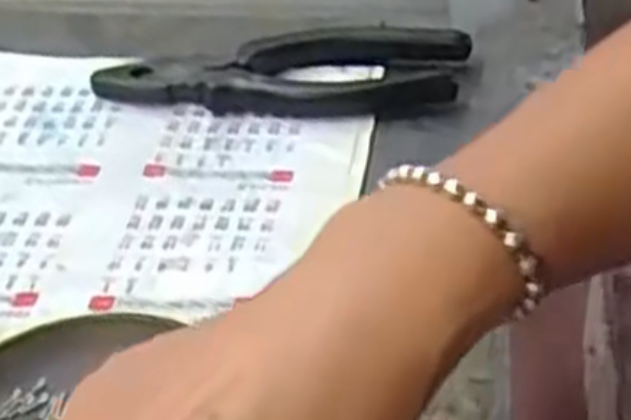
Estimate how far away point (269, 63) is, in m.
0.48
